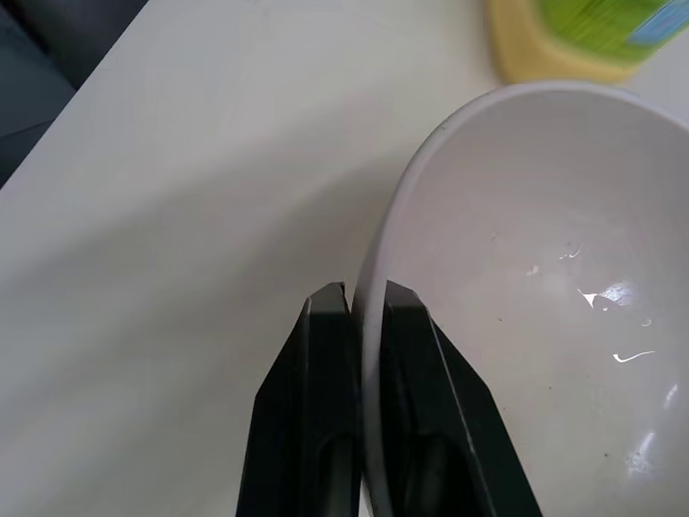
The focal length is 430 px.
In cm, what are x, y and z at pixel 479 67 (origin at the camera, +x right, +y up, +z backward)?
(6.2, 8.8, -19.7)

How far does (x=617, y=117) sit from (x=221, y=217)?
4.79 inches

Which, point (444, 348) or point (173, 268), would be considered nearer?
point (444, 348)

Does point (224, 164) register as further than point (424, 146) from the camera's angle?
Yes

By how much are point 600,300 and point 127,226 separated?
162 millimetres

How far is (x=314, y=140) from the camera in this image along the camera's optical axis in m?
0.17

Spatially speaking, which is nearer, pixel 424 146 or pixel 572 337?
pixel 424 146

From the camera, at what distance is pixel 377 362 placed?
0.07 metres

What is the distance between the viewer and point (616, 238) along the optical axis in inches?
5.47

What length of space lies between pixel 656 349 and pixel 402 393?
0.13m

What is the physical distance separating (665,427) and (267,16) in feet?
0.67

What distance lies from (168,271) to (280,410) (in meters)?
0.10

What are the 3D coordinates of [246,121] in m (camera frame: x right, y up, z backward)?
(-0.036, 0.050, -0.156)

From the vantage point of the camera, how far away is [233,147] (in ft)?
0.51

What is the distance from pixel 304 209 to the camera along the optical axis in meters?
0.16

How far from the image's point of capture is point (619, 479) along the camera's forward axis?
13.8 centimetres

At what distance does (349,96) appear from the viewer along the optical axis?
170 mm

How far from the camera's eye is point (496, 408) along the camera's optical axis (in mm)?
65

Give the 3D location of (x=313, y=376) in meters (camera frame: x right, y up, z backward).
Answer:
(-0.005, -0.017, -0.063)

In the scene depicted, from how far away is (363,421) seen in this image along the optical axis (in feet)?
0.23

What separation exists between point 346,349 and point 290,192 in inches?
4.04
